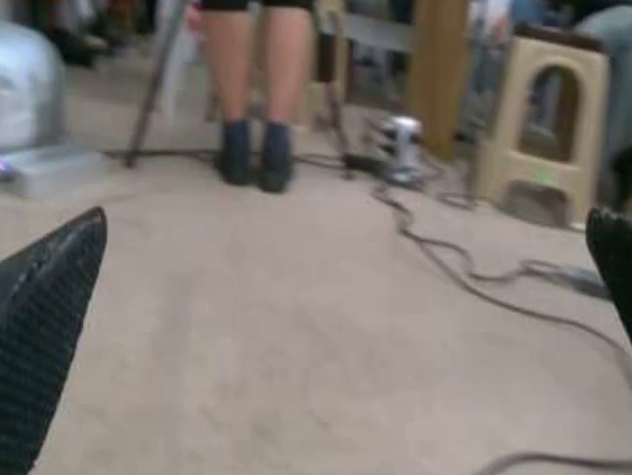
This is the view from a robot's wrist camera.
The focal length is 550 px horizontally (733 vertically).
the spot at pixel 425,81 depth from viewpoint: 1.920 meters
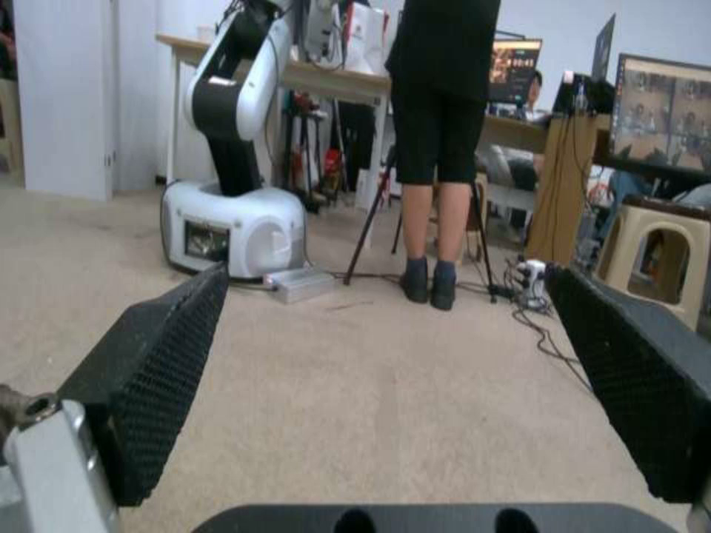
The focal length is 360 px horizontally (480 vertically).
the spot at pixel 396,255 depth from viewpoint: 1.755 meters
